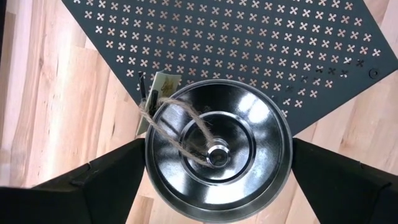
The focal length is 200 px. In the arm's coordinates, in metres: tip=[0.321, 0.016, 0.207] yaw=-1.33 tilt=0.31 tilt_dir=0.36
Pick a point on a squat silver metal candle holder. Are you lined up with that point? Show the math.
Squat silver metal candle holder: pixel (217, 149)
Going straight down, the gripper lands at: (219, 149)
Gap right in the image ≈ -0.001 m
Gap up in the image ≈ 0.002 m
Image right, in the arm's axes = (cos(yaw), sin(yaw)) = (cos(-1.33), sin(-1.33)) = (0.238, -0.971)
Image up, in the arm's axes = (-sin(yaw), cos(yaw)) = (0.971, 0.238)
Move = gap right × image right + gap up × image up = -0.001 × (0.238, -0.971) + 0.002 × (0.971, 0.238) = (0.002, 0.001) m
Goal = tip + move = (0.321, 0.016) + (0.002, 0.001) = (0.323, 0.017) m
Length of the move = √(0.002² + 0.001²) = 0.002 m
Lined up (within 0.02 m)? 0.002 < 0.02, so yes
